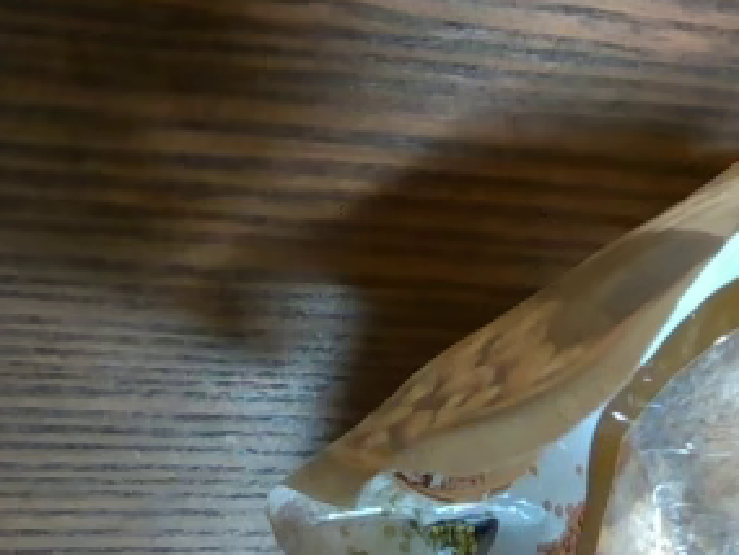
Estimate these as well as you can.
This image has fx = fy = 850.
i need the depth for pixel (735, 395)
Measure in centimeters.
10.2cm.
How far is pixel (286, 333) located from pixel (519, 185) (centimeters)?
Approximately 3.6cm.
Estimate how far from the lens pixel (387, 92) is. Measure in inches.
4.0in from the camera.
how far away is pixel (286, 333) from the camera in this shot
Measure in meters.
Pixel (286, 333) sits about 0.113m away.
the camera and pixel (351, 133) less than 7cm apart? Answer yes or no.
No
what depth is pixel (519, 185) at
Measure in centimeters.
Roughly 10.7cm from the viewpoint.
